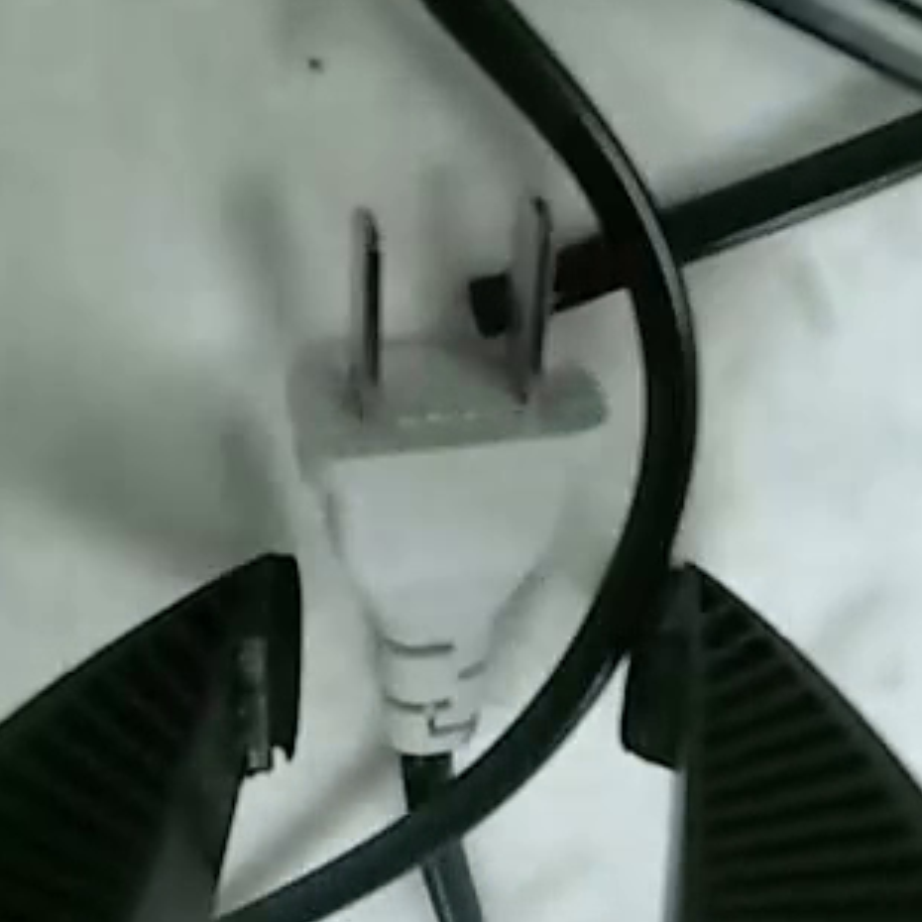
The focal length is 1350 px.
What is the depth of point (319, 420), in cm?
10.8
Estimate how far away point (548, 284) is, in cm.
10.5
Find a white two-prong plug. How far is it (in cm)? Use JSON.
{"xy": [438, 447], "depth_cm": 10.4}
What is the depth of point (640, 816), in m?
0.137
